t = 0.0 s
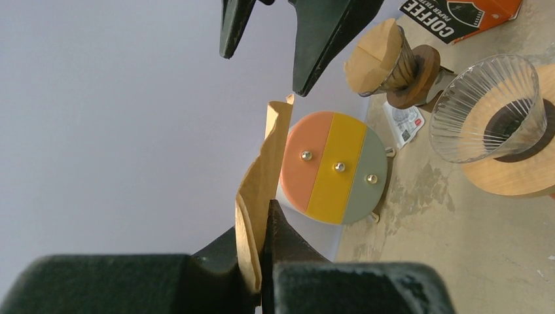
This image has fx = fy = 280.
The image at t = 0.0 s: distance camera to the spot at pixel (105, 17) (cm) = 67
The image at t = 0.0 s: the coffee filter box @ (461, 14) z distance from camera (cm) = 49
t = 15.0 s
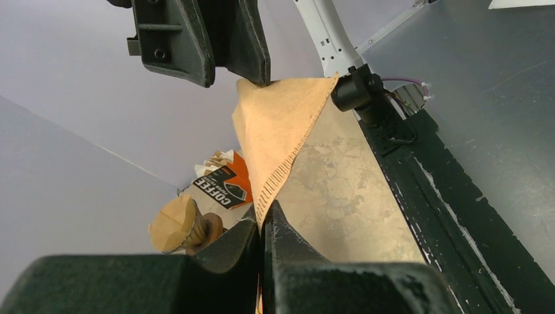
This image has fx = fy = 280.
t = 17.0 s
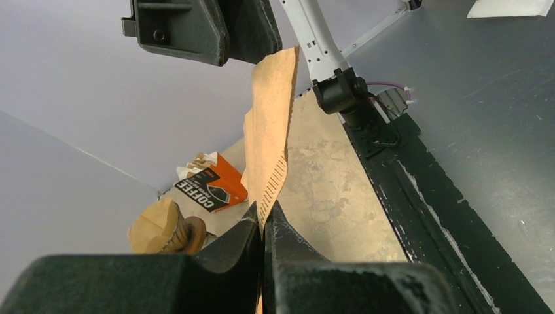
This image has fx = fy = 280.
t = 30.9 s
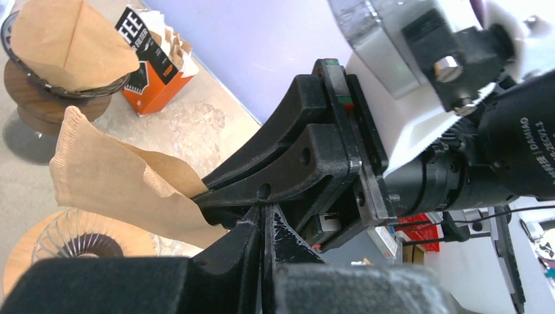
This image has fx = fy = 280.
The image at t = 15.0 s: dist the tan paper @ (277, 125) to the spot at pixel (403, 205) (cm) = 42
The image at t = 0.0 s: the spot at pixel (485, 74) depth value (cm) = 25
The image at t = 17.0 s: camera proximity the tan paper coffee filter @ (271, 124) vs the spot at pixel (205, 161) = tan paper coffee filter @ (271, 124)
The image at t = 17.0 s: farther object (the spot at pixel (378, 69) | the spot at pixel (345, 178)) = spot at pixel (378, 69)
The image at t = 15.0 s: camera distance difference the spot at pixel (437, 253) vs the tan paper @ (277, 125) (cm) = 29
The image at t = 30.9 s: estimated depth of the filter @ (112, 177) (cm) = 14
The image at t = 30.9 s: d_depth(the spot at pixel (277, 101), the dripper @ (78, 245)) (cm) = 50
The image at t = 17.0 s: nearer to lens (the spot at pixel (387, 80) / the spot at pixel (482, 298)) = spot at pixel (482, 298)
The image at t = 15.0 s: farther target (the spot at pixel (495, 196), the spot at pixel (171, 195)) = spot at pixel (171, 195)
